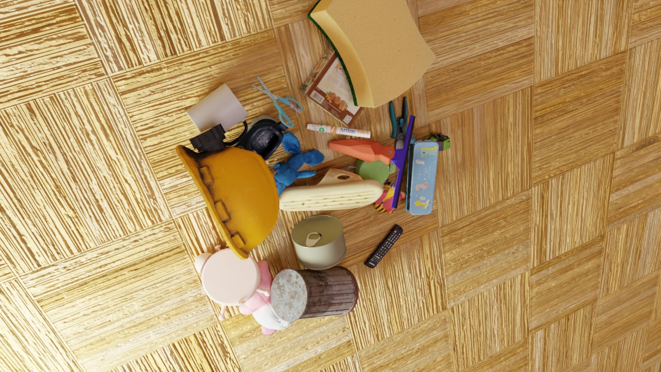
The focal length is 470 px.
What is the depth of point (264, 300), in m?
1.167
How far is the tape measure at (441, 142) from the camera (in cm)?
121.2
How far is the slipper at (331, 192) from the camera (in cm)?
114.1
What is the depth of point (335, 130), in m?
1.080
